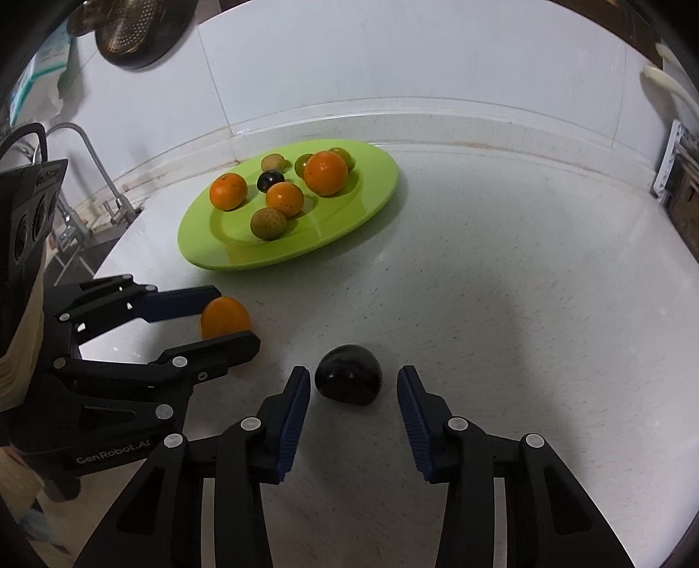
how far away is the dark plum at column 348, row 375 from the green plate at column 214, row 239
Report lengths in mm. about 173 millimetres
Estimate how far from the lens the green plate is. Report lengths in mm. about 206 millimetres
Compute the depth of the dark plum at column 348, row 375 in camera coordinates. Report lengths in mm. about 109 millimetres
Before I do anything, I need to know how wide the dark plum at column 348, row 375 is. Report lengths in mm. about 29 millimetres
